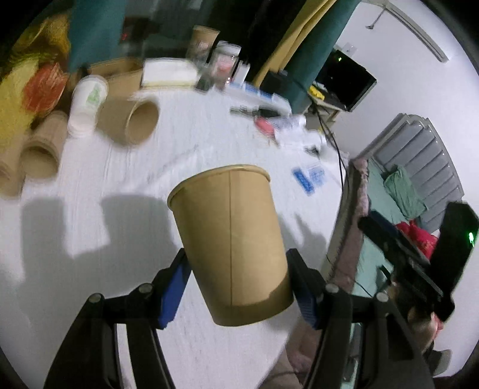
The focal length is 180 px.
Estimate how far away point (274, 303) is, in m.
0.080
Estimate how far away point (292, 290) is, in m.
0.092
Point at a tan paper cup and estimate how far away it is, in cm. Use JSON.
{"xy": [223, 208], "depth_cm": 8.8}
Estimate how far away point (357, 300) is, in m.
0.064
